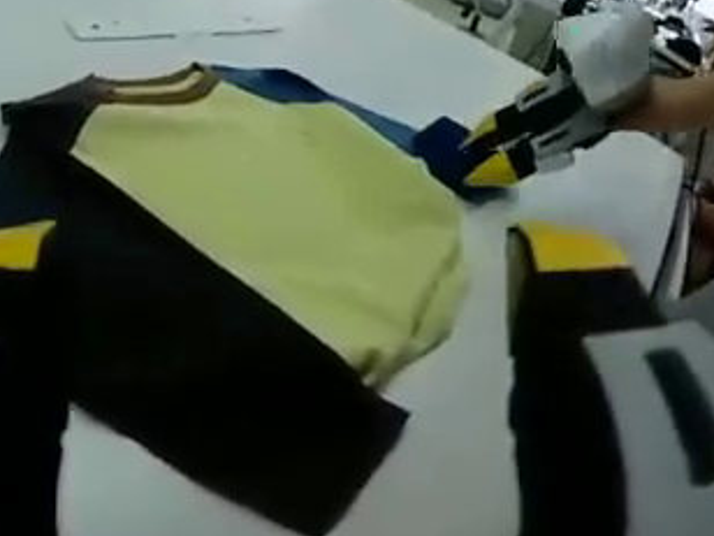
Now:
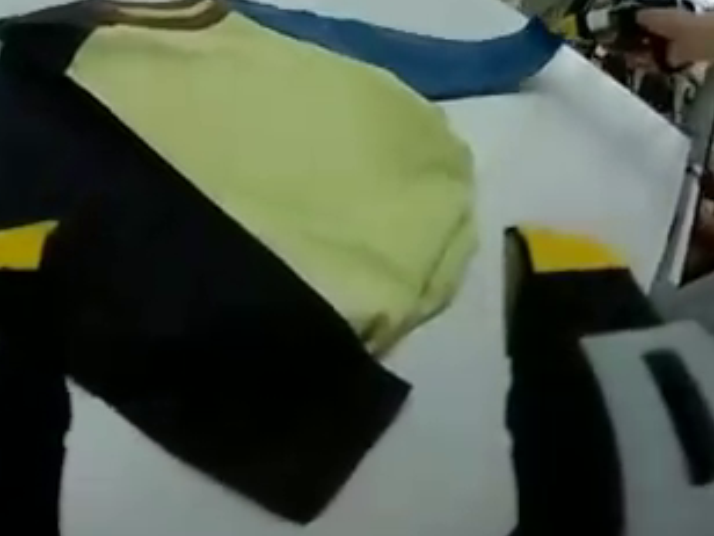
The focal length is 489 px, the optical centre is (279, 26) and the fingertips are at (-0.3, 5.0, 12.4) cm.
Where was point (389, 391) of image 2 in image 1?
[389, 418]
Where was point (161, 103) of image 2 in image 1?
[160, 174]
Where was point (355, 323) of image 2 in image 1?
[351, 359]
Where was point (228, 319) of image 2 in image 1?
[232, 360]
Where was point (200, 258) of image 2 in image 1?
[202, 310]
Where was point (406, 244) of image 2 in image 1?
[395, 288]
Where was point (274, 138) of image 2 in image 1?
[266, 200]
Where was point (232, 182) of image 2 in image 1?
[228, 240]
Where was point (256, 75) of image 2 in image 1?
[247, 142]
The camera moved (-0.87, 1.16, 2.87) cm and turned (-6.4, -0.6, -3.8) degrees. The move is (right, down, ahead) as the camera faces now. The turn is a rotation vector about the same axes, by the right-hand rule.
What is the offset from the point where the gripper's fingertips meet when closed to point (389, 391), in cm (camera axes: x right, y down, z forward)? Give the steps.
Match in image 1: (389, 418)
Lens distortion: too large to triangulate
Estimated depth ≈ 17.4 cm
Right of the camera ≈ 5.1 cm
Down from the camera ≈ 16.8 cm
Offset = (right, down, depth) - fingertips = (5.1, 16.8, 17.4) - (-0.3, 5.0, 12.4) = (5.4, 11.8, 5.0) cm
Between the fingers? no
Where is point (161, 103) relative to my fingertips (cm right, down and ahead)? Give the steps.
Match in image 1: (160, 174)
Lens distortion: small
Corrected for the turn = (160, 174) rotated by (6.4, 0.6, 3.8) degrees = (161, 108)
Disparity in y = 108 - 103 = 5 px, too small to triangulate
Estimated depth ≈ 32.1 cm
Right of the camera ≈ -8.0 cm
Down from the camera ≈ 5.2 cm
Offset = (right, down, depth) - fingertips = (-8.0, 5.2, 32.1) - (-0.3, 5.0, 12.4) = (-7.7, 0.2, 19.7) cm
Between the fingers? no
